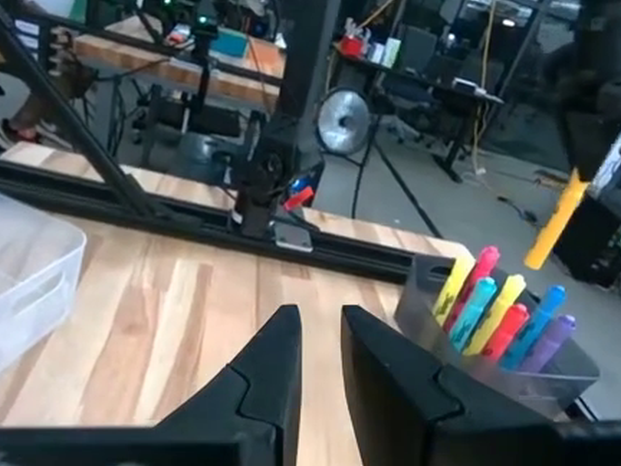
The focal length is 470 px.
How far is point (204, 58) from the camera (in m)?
1.510
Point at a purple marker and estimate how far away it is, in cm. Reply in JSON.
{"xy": [562, 325], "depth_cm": 43.5}
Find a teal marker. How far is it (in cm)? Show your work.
Position in the image: (485, 289)
Endpoints: (453, 345), (491, 278)
Size in pixels = √((491 - 453)² + (345 - 278)²) = 77 px
Actual size ≈ 7.9 cm
Distance = focal length · actual size / size in pixels = 470 · 7.9 / 77 = 48.2 cm
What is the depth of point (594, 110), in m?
0.403
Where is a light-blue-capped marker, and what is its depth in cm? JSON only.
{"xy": [555, 297], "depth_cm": 48.5}
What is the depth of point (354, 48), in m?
3.746
